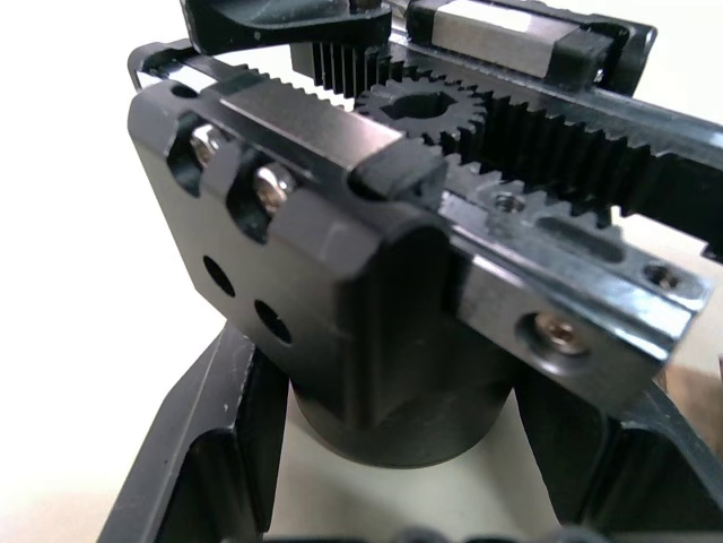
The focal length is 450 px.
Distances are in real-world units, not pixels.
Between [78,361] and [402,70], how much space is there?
9.0 centimetres

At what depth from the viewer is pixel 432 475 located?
0.273 ft

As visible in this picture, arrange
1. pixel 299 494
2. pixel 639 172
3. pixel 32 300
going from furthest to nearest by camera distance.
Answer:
pixel 32 300, pixel 299 494, pixel 639 172

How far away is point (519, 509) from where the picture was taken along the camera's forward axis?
0.080 meters

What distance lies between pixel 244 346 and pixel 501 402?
1.73 inches

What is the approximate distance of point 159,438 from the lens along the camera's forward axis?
0.056m

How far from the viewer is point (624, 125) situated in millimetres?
52

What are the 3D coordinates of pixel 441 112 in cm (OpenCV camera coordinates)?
(1.1, -2.2, 6.1)

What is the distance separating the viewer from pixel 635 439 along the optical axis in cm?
5.7

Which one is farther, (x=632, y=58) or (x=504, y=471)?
(x=504, y=471)

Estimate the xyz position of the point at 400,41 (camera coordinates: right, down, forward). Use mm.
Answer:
(6, -36, 69)

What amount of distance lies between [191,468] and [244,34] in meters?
0.058

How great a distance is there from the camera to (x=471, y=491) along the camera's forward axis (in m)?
0.082

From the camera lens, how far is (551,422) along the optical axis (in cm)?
7.1

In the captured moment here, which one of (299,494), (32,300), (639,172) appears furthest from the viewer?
(32,300)

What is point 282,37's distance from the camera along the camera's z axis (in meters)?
0.062

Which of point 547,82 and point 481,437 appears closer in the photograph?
point 547,82

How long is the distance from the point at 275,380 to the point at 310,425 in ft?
0.076

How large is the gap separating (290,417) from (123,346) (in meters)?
0.042

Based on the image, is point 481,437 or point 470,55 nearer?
point 470,55

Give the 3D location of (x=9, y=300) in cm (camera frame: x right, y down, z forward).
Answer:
(-8.6, 0.7, 10.7)

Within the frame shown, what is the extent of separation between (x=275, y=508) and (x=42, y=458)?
45 mm

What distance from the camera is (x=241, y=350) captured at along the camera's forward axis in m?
0.067
